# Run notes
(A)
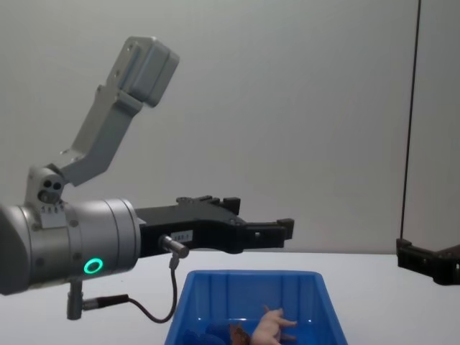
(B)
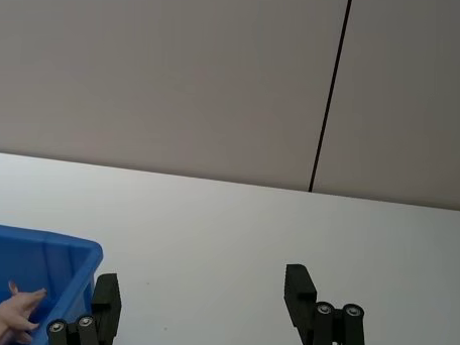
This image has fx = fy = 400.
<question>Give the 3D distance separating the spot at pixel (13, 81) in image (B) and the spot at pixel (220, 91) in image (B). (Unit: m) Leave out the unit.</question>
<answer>0.288</answer>
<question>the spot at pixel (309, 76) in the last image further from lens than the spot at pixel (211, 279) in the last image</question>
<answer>yes</answer>
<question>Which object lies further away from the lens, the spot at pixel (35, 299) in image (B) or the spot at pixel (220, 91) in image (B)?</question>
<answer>spot at pixel (220, 91) in image (B)</answer>
